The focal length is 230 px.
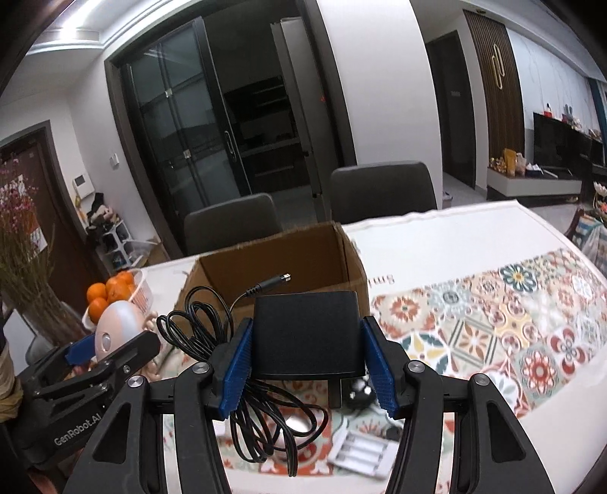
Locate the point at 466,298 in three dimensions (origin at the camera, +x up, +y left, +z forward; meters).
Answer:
(-0.063, -0.277, 0.336)

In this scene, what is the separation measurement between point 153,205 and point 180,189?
0.843 ft

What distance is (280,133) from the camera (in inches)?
114.99

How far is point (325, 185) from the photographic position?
1.61m

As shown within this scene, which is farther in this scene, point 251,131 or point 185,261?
point 251,131

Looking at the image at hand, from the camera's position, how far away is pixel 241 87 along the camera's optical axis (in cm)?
249.2

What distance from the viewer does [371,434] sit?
214 millimetres

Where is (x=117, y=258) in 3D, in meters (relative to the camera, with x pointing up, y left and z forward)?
(0.029, 1.548, 1.445)

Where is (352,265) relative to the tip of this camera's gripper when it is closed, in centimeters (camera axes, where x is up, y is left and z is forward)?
(3.2, -5.5, 15.7)

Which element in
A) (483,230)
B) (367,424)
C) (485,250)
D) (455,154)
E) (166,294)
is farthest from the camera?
(455,154)

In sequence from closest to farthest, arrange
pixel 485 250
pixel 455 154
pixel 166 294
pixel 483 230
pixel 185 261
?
pixel 485 250
pixel 483 230
pixel 166 294
pixel 185 261
pixel 455 154

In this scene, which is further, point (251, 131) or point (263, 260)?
point (251, 131)

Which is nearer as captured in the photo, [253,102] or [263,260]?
[263,260]

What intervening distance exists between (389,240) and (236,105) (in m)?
3.24

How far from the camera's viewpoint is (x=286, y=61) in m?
1.10

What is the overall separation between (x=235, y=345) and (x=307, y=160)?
1611 millimetres

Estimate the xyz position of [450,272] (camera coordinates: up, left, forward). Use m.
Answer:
(-0.020, -0.281, 0.397)

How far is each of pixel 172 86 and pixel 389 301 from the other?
5.749 ft

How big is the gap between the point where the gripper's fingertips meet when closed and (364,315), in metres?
0.13

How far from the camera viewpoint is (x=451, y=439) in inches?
6.84

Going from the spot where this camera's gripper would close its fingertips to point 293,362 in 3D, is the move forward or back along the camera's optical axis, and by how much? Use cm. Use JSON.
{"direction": "back", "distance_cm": 3.7}

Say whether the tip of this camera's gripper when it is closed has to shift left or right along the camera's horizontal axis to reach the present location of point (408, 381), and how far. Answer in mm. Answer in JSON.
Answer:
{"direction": "right", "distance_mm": 34}

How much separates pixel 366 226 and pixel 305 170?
274.3 cm

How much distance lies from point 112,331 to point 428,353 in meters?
0.36

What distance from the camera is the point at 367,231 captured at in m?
0.59

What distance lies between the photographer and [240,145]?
9.789 feet

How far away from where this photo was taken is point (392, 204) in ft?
2.45
